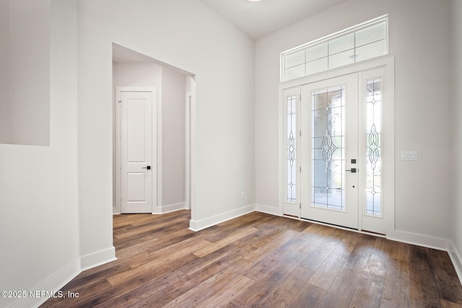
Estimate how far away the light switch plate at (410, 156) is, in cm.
278.9
